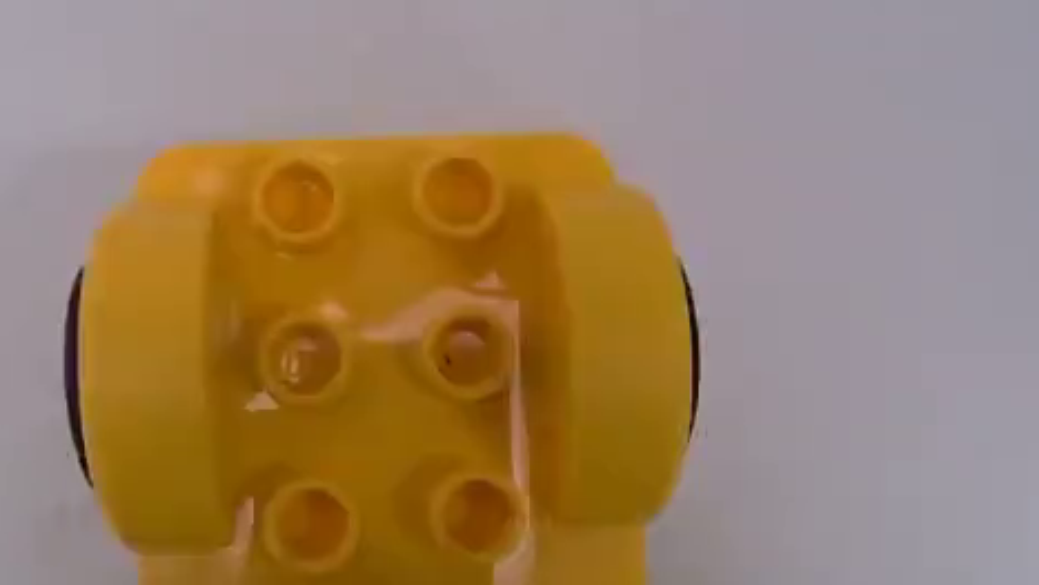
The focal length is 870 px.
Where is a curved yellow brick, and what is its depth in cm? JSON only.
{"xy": [147, 408], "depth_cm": 6.7}
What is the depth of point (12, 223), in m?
0.134
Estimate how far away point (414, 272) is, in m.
0.079
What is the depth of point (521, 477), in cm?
7.9
